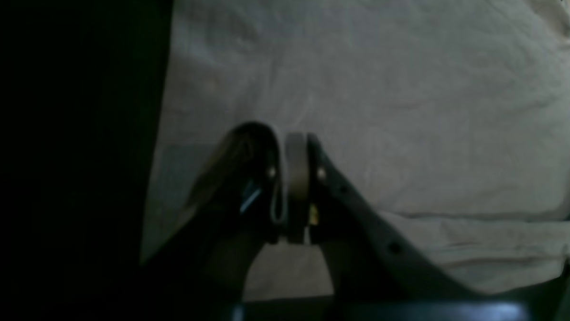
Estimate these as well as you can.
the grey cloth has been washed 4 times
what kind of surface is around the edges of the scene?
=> a very dark, almost black surface
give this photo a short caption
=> gripper over grey fabric
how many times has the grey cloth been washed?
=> 4 times
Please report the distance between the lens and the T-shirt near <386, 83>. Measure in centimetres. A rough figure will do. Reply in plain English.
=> The depth is 19 centimetres.
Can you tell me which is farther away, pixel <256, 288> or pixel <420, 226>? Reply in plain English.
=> Looks like pixel <420, 226>.
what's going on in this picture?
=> a dark gripper reaches in from the bottom over a big piece of grey cloth spread out in dim light.
